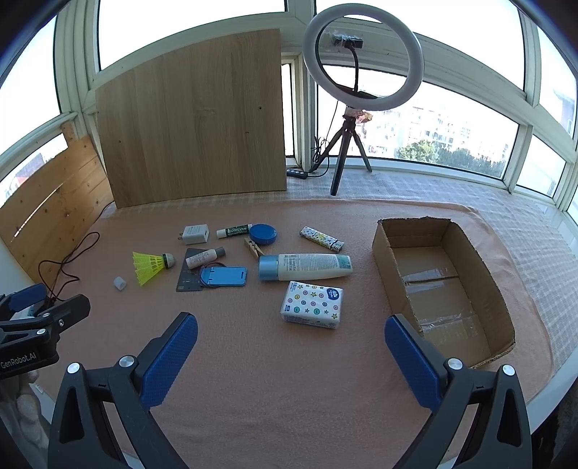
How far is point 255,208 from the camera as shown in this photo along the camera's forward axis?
49.2 cm

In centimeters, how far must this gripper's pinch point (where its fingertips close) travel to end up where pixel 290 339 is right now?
17.2

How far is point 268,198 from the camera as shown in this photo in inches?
20.62

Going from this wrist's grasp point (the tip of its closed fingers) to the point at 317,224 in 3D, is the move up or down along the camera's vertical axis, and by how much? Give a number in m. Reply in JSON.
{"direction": "up", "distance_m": 0.090}

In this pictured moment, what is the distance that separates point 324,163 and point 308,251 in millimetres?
360

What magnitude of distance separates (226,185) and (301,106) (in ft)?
0.929

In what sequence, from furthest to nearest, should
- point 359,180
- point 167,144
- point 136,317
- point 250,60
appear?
point 359,180, point 167,144, point 250,60, point 136,317

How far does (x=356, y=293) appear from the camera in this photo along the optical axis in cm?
32.6

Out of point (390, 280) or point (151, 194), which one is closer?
point (390, 280)

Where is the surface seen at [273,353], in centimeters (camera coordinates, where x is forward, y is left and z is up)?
(26.7, 2.2, -13.2)

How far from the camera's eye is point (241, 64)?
0.359m

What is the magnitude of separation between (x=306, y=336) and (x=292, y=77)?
1.932ft

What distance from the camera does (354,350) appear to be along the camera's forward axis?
0.263m

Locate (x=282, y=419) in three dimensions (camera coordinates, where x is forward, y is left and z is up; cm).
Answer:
(20.5, 0.8, -19.5)

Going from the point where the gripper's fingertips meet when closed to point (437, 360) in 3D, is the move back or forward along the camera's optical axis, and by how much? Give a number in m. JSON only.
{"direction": "back", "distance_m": 0.066}

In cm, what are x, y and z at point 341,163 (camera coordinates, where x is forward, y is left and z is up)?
(49.4, -12.2, 20.8)

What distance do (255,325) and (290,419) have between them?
13.8 cm

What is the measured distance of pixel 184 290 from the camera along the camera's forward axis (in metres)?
0.341

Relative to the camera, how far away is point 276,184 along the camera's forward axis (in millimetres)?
533

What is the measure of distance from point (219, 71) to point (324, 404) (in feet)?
2.098

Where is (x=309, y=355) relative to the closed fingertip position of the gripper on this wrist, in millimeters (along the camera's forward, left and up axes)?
(134, -24, -98)

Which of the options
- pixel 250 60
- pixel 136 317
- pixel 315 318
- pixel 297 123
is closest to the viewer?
pixel 315 318

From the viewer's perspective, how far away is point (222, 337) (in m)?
0.284

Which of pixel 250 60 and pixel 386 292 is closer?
pixel 386 292

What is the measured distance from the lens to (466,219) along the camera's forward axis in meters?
0.443

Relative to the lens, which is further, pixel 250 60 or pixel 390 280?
pixel 250 60

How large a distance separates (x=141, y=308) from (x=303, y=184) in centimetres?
46.8
